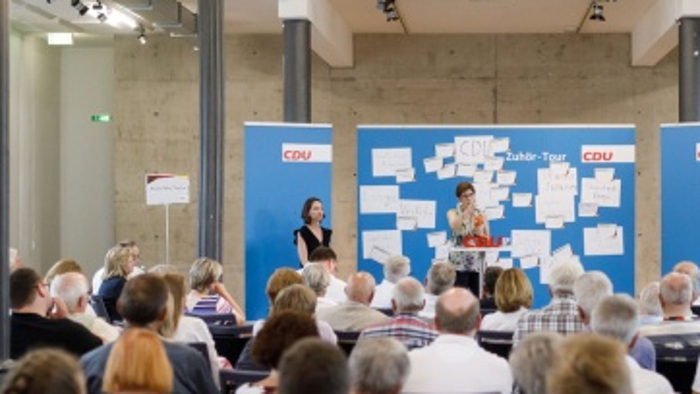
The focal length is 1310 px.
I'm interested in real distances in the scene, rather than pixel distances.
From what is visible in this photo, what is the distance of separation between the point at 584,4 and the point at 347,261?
580cm

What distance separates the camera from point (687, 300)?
273 inches

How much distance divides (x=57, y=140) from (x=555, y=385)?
18640 mm

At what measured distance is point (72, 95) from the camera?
2112 centimetres

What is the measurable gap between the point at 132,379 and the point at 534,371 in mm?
1248

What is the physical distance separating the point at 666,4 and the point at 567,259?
9777 mm

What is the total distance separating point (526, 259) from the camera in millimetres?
14921

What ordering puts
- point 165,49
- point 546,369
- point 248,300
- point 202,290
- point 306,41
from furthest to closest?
1. point 165,49
2. point 306,41
3. point 248,300
4. point 202,290
5. point 546,369

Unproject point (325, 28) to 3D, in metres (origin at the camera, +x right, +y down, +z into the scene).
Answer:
(-0.32, -2.29, 17.88)

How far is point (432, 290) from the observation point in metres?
8.71

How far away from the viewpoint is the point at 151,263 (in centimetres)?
2107

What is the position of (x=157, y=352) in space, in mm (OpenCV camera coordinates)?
(-576, 470, 4022)

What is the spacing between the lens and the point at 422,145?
15.0 meters

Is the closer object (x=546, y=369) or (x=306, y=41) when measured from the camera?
(x=546, y=369)

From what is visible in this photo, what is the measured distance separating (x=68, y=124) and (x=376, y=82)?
488 cm

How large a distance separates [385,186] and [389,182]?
0.06 meters

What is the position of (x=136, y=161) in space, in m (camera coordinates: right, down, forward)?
(-3.30, -0.55, 20.75)

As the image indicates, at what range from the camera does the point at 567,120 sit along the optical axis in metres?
20.6

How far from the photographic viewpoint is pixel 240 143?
20.9 m

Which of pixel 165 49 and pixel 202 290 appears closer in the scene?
pixel 202 290

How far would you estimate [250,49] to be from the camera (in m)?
20.9

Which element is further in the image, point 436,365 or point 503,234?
point 503,234

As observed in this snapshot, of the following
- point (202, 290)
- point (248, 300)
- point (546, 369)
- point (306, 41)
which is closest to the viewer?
point (546, 369)
